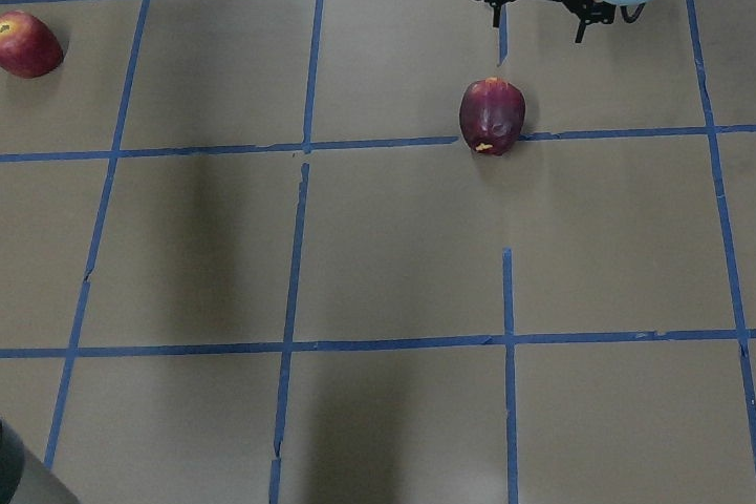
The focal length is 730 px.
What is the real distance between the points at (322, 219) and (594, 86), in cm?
36.6
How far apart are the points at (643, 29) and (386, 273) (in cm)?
44.3
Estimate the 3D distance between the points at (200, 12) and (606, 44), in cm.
54.3
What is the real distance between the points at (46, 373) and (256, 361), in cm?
23.1
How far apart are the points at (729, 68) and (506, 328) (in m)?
0.419
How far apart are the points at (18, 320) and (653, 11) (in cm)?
83.9
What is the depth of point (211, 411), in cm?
77.2
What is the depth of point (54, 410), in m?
0.783
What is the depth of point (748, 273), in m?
0.802
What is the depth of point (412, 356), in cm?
78.2
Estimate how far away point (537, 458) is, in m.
0.735
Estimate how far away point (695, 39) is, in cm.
92.7
